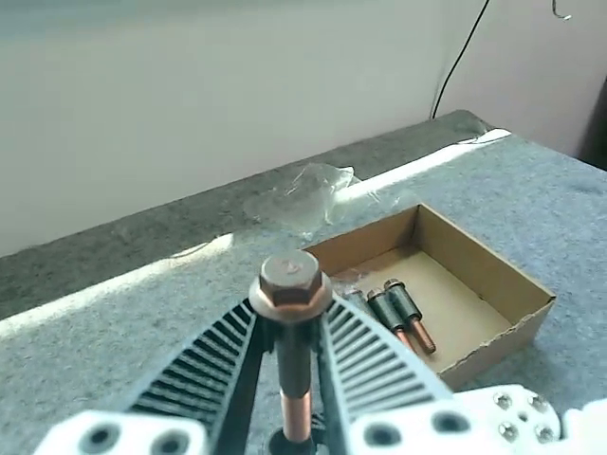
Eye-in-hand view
How far back from the lens is pixel <334, 284>? 16.0 inches
Depth estimate for pixel <25, 313>, please. 15.1 inches
What distance is pixel <338, 209> from the camera at? 19.8 inches
Now determine: pixel <346, 79> or pixel <485, 292>, which is farther from the camera? pixel <346, 79>
Tell me the distance between the camera and pixel <592, 34>. 33.9 inches
Camera-to-pixel <130, 114> range? 17.5 inches
How far is pixel <346, 79> to pixel <485, 292>? 13.2 inches
Can you estimate how far pixel <130, 114> is from pixel <338, 209>? 9.7 inches
